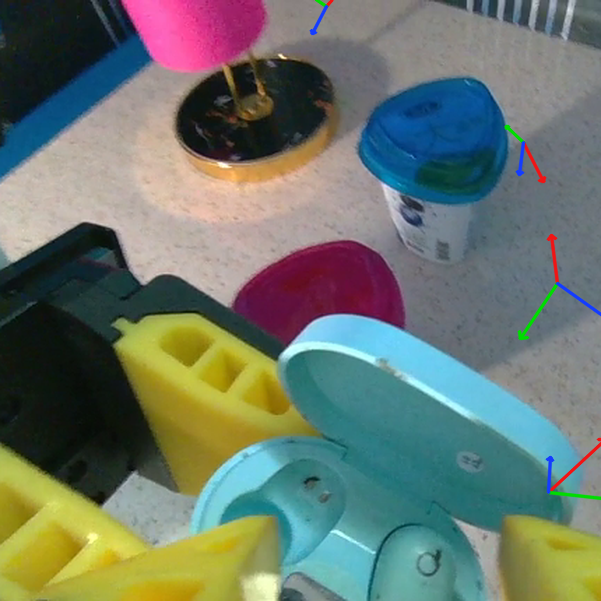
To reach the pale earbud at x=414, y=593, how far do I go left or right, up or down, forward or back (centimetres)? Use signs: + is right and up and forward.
0.5, -1.1, -0.1
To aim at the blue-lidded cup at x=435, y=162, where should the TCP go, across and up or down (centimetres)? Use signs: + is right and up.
3.2, 2.1
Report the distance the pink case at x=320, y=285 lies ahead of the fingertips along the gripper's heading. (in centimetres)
21.2
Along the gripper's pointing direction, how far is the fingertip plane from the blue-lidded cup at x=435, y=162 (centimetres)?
29.1
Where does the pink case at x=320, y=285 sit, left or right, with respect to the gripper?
left
